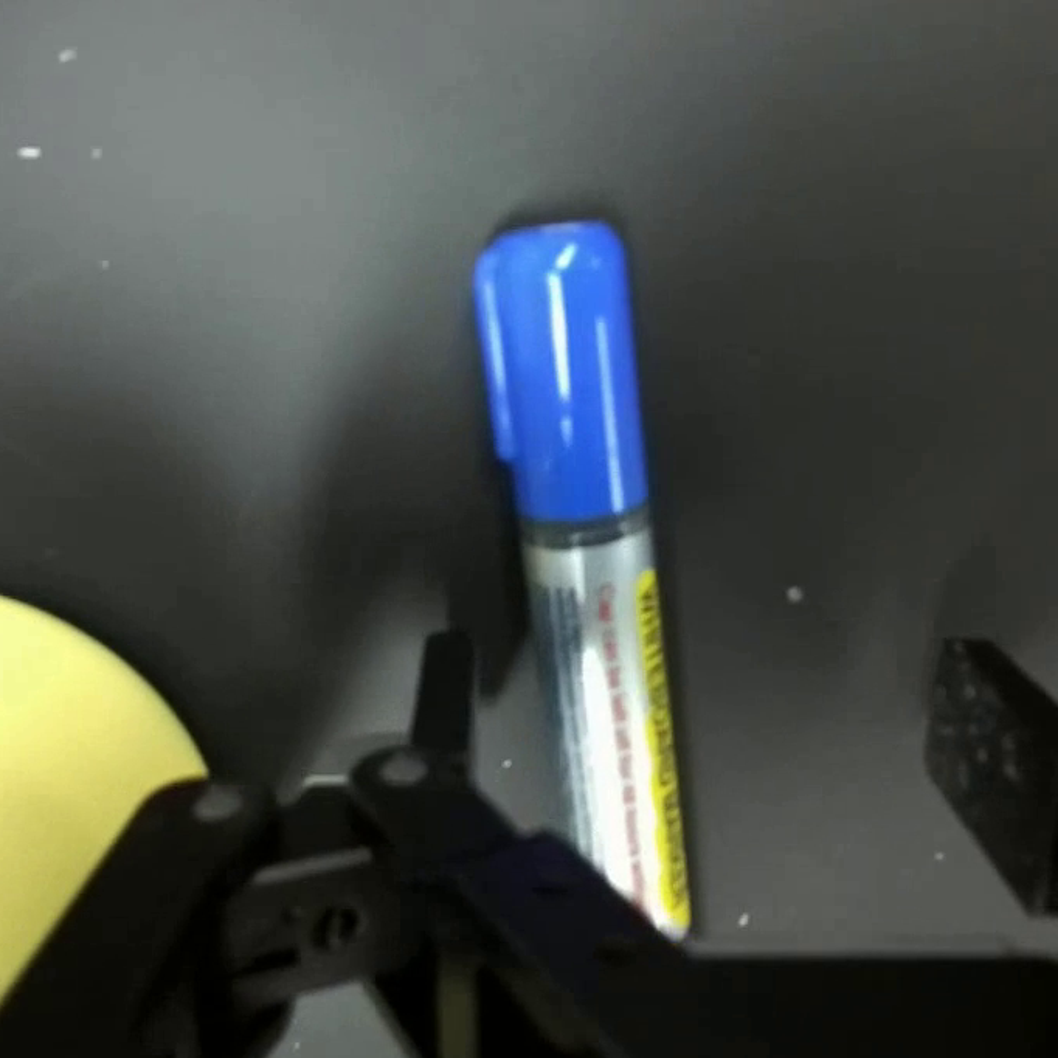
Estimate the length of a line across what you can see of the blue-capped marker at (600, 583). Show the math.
Actual span ~ 1.8 cm
Edge pixels: (527, 591), (658, 577)
Apparent span = sqrt((658 - 527)**2 + (591 - 577)**2) = 132 px
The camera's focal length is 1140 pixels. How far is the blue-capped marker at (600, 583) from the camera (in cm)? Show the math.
Distance = focal length * actual span / apparent span = 1140 * 1.8 / 132 = 15.5 cm
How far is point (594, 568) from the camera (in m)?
0.153
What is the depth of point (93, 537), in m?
0.167
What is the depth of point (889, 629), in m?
0.174
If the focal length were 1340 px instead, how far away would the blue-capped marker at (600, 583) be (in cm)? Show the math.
Distance = focal length * actual span / apparent span = 1340 * 1.8 / 132 = 18.3 cm
